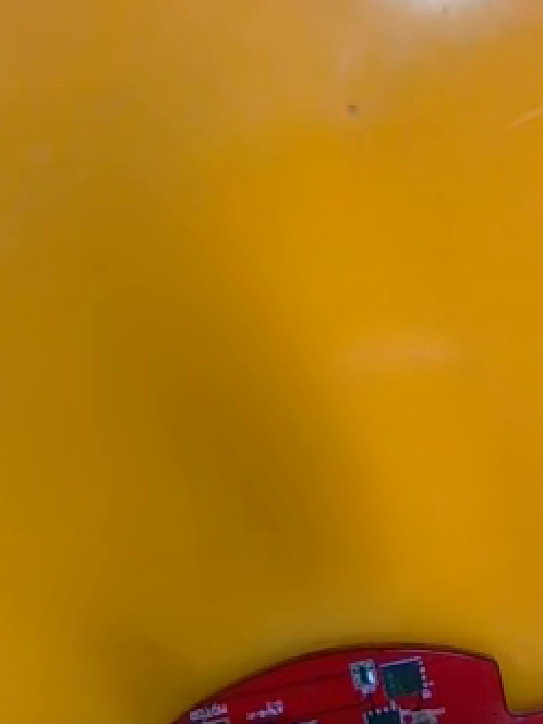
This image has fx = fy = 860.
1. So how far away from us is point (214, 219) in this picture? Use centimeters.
11.6
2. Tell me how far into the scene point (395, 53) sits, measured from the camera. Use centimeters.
11.0
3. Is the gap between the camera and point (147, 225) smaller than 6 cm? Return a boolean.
false
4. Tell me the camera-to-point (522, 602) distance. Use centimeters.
12.7
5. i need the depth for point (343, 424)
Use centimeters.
12.1
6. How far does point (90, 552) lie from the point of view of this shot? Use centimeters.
12.7
